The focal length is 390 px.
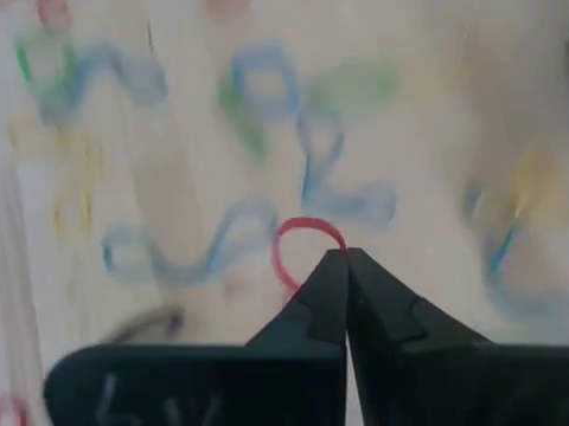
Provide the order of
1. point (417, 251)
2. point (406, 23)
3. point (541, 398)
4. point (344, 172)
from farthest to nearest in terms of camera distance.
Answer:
1. point (406, 23)
2. point (344, 172)
3. point (417, 251)
4. point (541, 398)

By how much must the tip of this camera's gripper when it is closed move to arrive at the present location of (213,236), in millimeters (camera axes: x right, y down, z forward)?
(-69, 0, 193)

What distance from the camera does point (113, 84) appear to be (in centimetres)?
35.1

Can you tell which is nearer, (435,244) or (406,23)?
(435,244)

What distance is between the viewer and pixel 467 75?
1.067ft

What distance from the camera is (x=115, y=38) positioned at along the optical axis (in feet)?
1.202

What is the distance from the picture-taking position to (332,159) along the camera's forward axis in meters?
0.312

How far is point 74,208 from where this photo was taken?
0.319m

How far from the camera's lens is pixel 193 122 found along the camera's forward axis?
333 millimetres

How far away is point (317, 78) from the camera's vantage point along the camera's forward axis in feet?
1.101

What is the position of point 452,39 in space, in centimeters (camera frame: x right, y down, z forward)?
(15.0, -15.5, 33.7)

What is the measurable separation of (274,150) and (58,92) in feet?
0.680

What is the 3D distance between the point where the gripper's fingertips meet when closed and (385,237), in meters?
0.192

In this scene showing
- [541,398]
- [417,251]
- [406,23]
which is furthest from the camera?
[406,23]

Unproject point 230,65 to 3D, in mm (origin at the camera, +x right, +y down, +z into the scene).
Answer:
(-48, -133, 347)

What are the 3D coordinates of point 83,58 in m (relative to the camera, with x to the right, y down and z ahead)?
(-0.187, -0.144, 0.362)

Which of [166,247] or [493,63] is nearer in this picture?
[166,247]

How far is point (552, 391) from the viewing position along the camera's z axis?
0.034m

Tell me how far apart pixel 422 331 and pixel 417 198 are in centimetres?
25.0

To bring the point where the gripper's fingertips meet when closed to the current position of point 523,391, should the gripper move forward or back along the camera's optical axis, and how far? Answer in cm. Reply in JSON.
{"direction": "back", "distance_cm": 7.5}

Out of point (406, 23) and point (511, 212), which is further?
point (406, 23)

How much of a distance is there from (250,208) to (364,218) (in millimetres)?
89

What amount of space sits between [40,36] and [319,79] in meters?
0.272

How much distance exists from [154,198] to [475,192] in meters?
0.255

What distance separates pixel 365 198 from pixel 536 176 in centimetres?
13.6

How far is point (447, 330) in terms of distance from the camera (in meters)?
0.064

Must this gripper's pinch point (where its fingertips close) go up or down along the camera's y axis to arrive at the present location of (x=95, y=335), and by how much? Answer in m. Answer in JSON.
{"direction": "down", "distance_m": 0.072}
